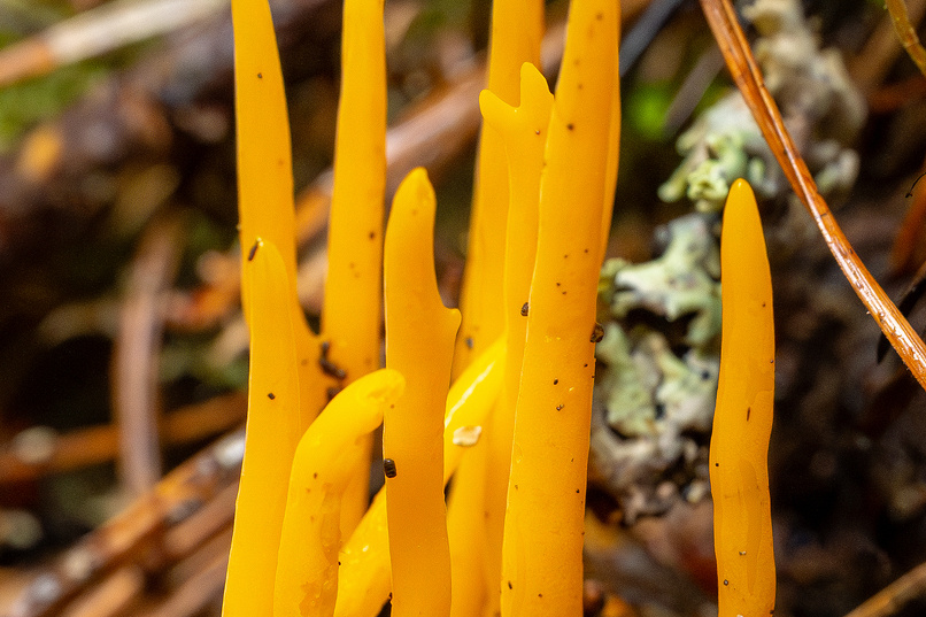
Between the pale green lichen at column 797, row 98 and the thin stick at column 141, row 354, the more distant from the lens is the thin stick.
